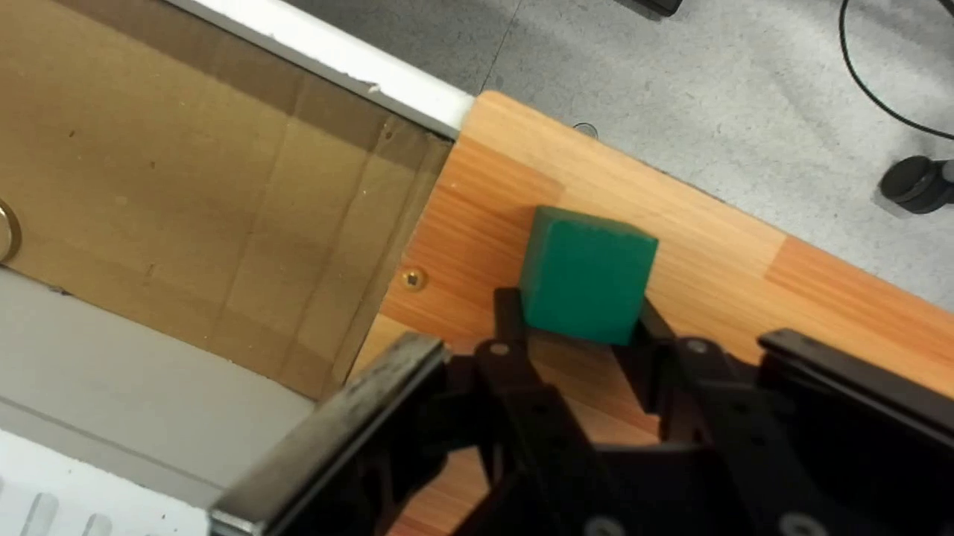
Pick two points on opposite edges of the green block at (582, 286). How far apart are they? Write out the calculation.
True span ≈ 3.3 cm
Opposite edges: (570, 336), (599, 218)
Apparent span = sqrt((599 - 570)^2 + (336 - 218)^2) = 122 px
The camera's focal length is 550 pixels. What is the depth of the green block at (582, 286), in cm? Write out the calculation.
Distance = focal length * true span / apparent span = 550 * 3.3 / 122 = 14.9 cm
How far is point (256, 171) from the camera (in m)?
0.251
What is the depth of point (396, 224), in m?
0.252
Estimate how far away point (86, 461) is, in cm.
17.7
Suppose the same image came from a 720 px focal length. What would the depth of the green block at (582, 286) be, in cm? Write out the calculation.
Distance = focal length * true span / apparent span = 720 * 3.3 / 122 = 19.5 cm
